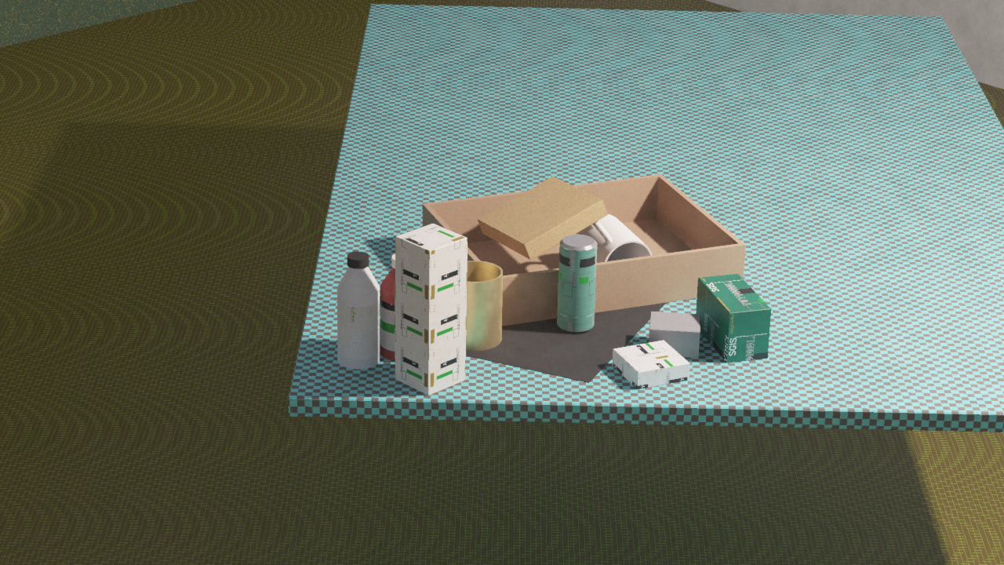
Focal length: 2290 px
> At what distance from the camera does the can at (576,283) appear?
roughly 321 cm
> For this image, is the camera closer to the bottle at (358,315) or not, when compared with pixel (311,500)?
yes
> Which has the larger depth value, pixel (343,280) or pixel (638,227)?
pixel (638,227)
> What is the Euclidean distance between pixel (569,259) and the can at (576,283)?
roughly 4 cm
